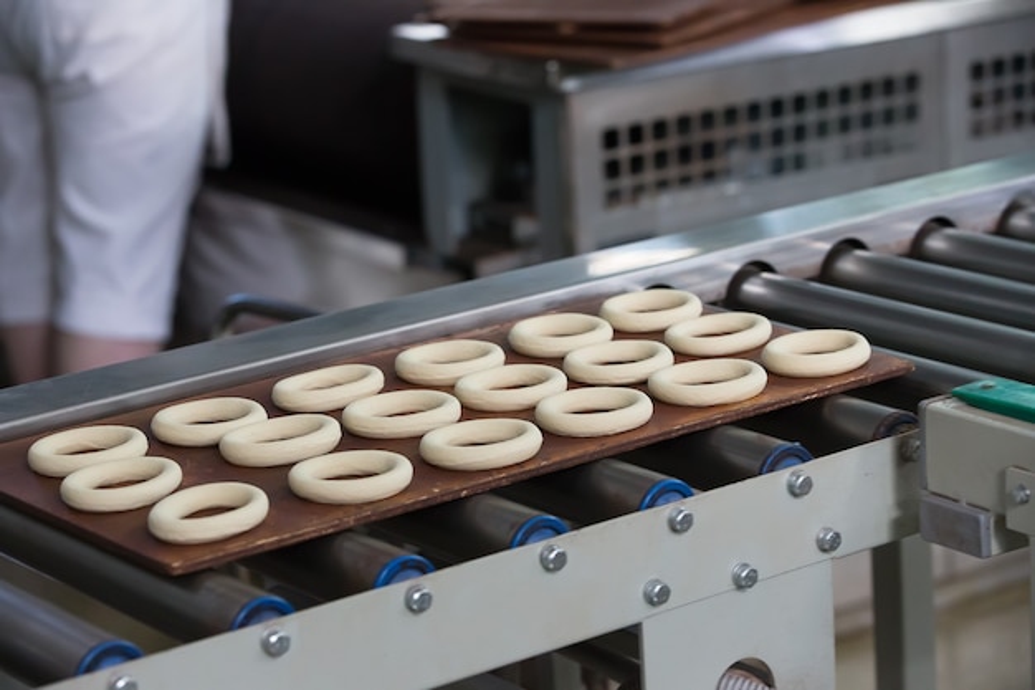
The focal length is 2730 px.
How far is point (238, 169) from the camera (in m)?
4.480
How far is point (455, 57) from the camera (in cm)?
356.7
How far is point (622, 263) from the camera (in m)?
2.450
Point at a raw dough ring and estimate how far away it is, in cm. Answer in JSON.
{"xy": [351, 477], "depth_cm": 208.5}
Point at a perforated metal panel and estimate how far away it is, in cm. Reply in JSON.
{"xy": [751, 139], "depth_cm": 363.5}
